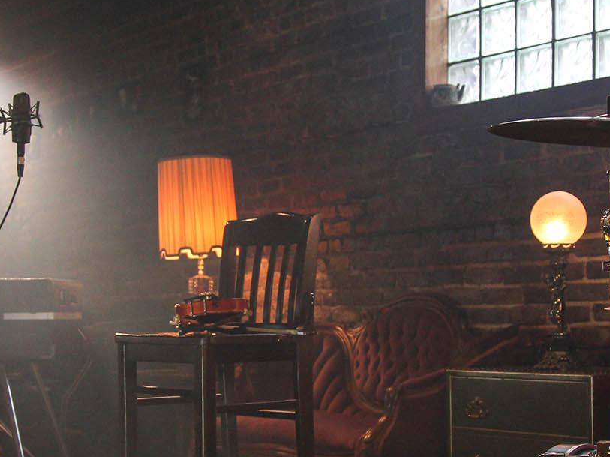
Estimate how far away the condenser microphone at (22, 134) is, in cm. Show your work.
Edge pixels: (12, 97), (23, 173)
True span across the view ≈ 23.1 cm
Span in pixels = √((23 - 12)² + (173 - 97)²) = 77 px
Focal length ≈ 1100 px
Depth = focal length · true span / span in pixels = 1100 · 23.1 / 77 = 330.0 cm
